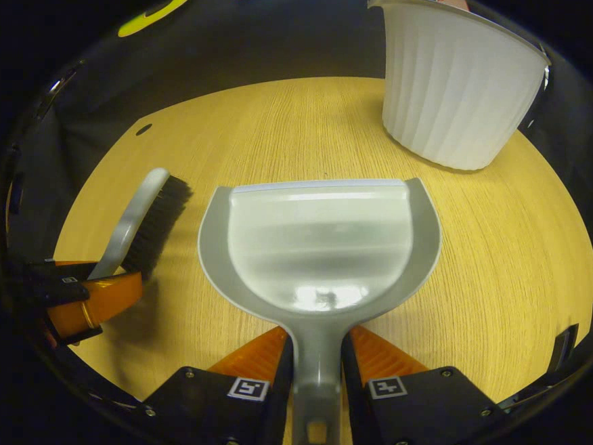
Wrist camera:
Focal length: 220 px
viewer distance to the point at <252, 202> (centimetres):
19.0
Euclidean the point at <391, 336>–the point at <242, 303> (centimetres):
11.9
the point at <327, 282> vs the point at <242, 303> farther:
point at <327, 282>
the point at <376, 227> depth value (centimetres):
17.1
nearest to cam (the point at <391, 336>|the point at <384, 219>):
point at <391, 336>
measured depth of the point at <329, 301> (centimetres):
15.0
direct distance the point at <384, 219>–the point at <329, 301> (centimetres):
9.0
